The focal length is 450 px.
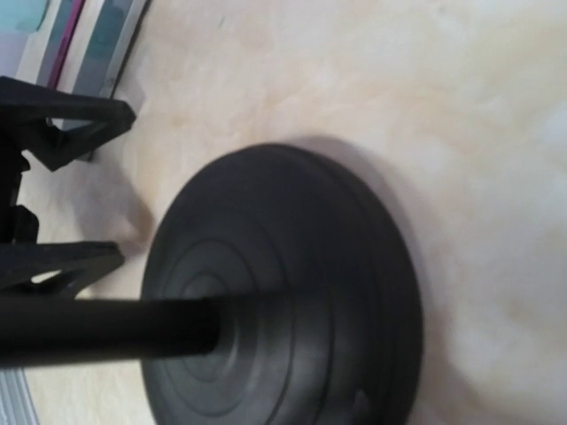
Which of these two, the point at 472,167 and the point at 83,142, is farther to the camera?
the point at 83,142

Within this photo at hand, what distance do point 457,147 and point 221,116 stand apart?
0.100 meters

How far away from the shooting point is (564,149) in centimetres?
8.3

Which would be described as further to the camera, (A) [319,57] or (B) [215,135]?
(B) [215,135]

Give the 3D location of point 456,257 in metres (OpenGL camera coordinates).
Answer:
(0.040, -0.010, -0.098)

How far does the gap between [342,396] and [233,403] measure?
35 mm

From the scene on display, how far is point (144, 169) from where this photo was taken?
217 millimetres

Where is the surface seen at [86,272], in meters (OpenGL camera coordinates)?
(-0.088, -0.027, -0.196)

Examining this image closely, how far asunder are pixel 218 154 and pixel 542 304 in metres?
0.124

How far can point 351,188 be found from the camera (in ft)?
0.368

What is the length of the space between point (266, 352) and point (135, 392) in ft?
0.378

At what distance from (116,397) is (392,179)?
0.575 ft

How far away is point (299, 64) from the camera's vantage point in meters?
0.146

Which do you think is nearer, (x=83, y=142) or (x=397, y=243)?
(x=397, y=243)

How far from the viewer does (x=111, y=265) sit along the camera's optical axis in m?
0.196

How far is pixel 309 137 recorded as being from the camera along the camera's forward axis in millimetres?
137

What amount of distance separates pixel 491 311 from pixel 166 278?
10.5 cm

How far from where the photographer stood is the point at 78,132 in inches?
9.69

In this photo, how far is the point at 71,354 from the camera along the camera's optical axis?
0.296ft

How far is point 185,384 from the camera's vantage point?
133 mm

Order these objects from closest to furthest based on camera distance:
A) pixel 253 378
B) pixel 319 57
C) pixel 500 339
1. pixel 500 339
2. pixel 253 378
3. pixel 319 57

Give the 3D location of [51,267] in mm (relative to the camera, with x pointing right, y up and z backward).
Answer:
(-98, -24, -182)

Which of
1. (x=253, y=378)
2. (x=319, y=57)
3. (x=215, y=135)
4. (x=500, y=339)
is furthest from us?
(x=215, y=135)
